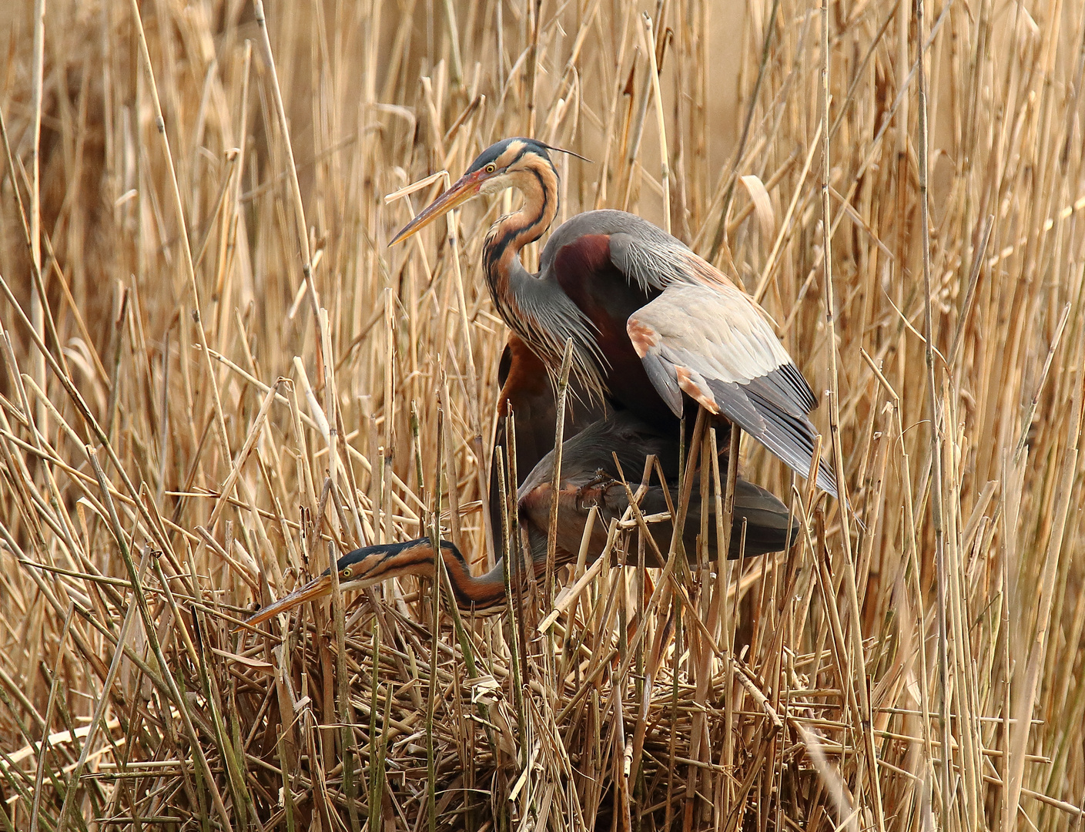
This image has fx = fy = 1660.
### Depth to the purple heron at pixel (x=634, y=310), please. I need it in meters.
1.84

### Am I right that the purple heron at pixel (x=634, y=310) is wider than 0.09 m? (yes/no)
yes

